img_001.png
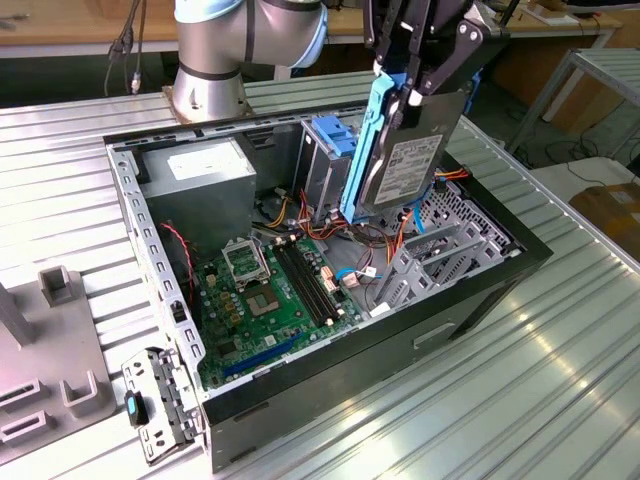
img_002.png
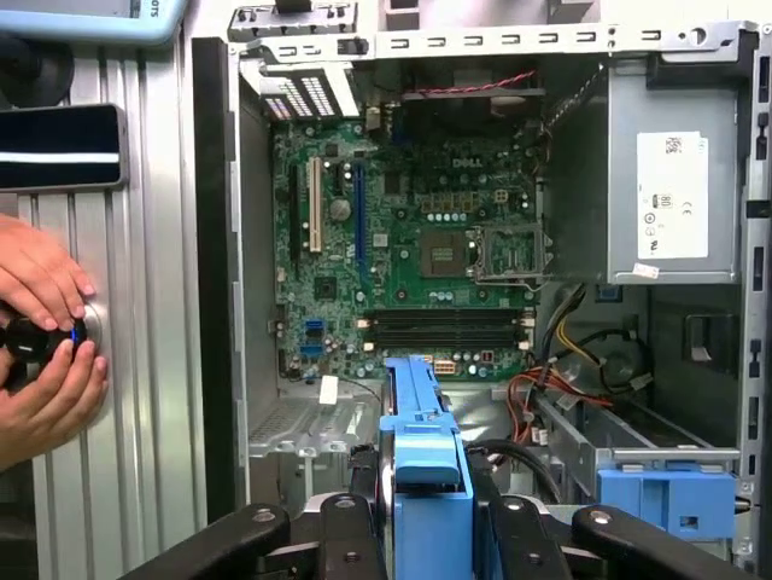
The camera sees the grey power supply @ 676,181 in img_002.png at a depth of 29.4 cm.
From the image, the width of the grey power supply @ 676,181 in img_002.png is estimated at 14.1 cm.
